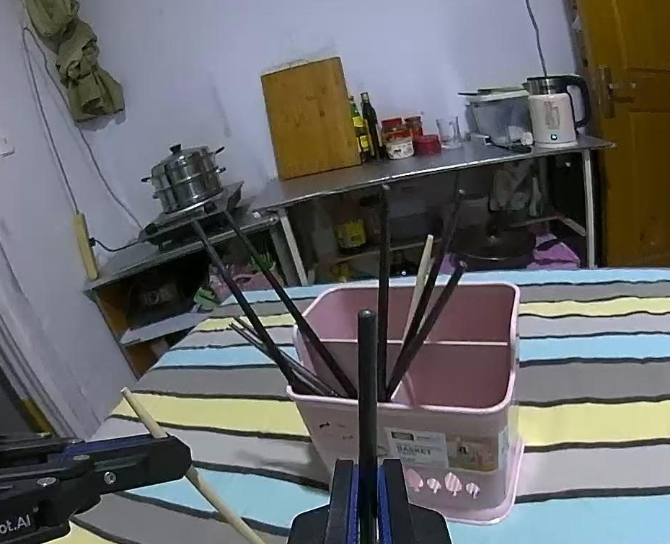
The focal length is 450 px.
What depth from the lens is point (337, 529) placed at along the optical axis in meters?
0.081

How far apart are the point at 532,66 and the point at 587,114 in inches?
18.54

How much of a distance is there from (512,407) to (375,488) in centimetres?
16.7

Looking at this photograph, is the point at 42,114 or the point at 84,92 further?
the point at 84,92

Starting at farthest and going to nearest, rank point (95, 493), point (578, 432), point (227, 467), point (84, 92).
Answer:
point (84, 92), point (227, 467), point (578, 432), point (95, 493)

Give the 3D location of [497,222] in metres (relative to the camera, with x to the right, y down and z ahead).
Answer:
(0.600, -0.203, 1.581)

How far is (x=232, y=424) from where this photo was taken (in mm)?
440

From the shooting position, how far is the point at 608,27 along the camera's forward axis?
1169 millimetres

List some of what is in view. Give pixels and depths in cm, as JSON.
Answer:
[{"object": "black chopstick", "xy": [366, 398], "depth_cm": 10.7}]

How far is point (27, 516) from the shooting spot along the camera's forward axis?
9.2 cm

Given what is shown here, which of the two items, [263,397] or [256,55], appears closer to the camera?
[263,397]

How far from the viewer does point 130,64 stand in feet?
5.151

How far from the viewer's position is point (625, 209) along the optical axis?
1407 mm

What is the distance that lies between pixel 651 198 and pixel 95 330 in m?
2.111

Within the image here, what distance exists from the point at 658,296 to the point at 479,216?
3.934 ft

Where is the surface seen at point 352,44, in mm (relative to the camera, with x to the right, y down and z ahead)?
(52, -896, 1568)

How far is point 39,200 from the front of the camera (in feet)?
4.092

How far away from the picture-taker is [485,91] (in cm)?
145.9
